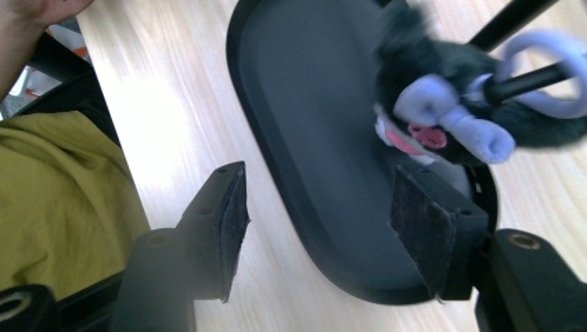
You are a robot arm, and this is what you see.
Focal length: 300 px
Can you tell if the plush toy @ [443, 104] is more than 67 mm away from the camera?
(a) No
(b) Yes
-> b
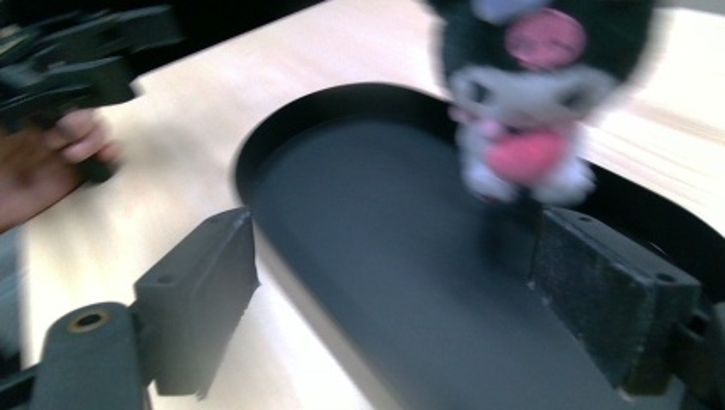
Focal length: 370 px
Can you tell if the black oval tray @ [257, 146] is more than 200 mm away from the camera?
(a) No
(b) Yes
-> b
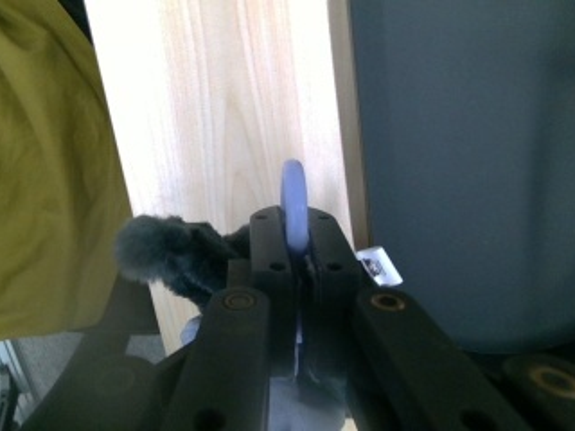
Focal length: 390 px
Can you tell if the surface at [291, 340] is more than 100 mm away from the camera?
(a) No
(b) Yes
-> a
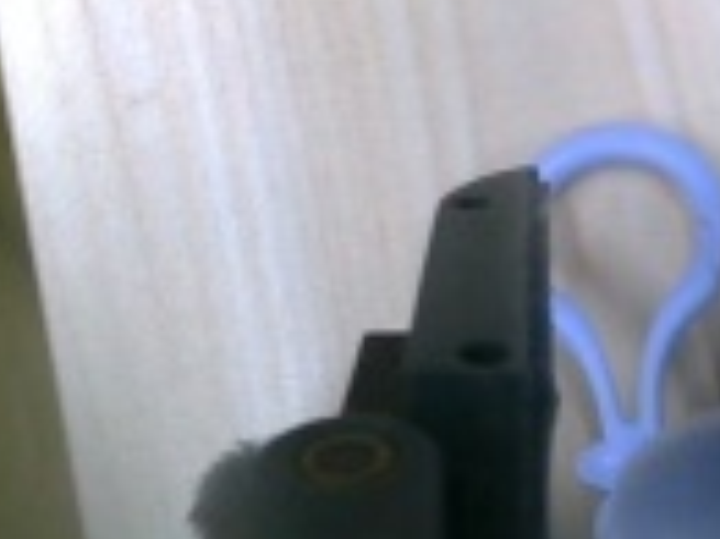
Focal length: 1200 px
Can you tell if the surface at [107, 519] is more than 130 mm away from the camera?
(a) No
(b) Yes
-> b
